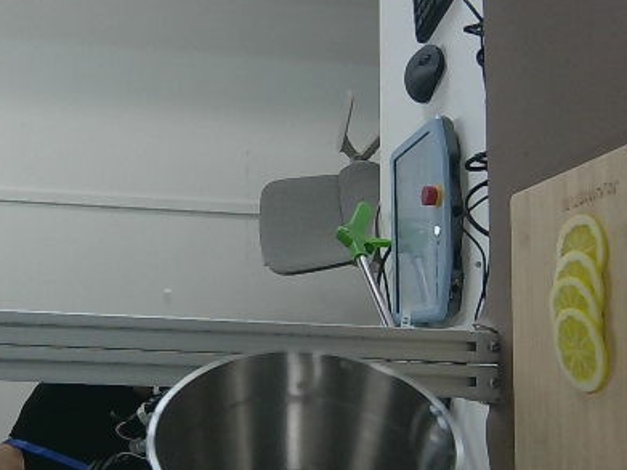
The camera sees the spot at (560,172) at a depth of 62.9 centimeters.
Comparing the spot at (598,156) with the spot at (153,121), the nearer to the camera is the spot at (598,156).
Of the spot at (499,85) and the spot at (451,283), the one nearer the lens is the spot at (499,85).
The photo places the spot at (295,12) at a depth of 281.5 centimeters.
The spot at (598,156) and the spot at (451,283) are 48.0 centimeters apart.
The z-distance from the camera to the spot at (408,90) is 125.4 centimeters.
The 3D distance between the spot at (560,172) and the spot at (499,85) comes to 15.5 centimeters.
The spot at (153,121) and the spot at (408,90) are 157.2 centimeters apart.
